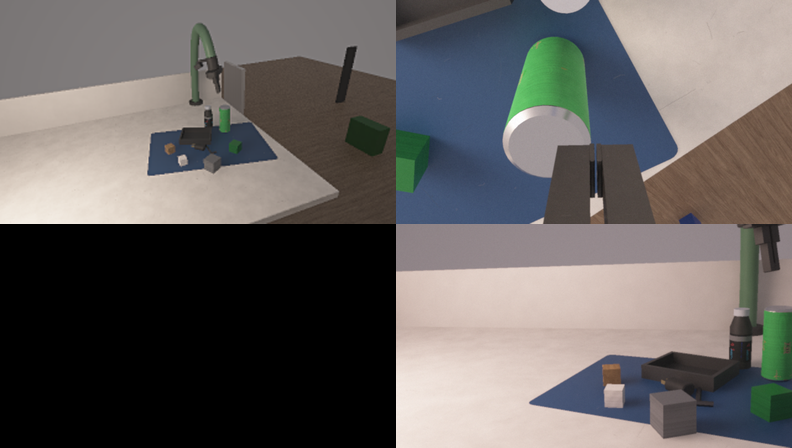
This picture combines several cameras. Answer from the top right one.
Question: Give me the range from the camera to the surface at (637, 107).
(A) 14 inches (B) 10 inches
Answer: A

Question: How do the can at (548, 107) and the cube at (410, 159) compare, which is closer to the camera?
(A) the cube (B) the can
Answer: B

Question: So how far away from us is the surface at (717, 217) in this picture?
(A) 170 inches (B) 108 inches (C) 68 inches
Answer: C

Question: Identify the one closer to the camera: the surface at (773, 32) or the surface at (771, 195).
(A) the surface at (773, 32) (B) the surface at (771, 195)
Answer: A

